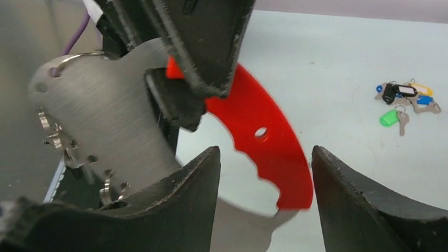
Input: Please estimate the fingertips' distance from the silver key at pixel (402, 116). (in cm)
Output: approx. 43.3 centimetres
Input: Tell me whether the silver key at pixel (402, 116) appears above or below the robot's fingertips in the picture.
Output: above
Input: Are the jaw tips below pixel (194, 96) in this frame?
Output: yes
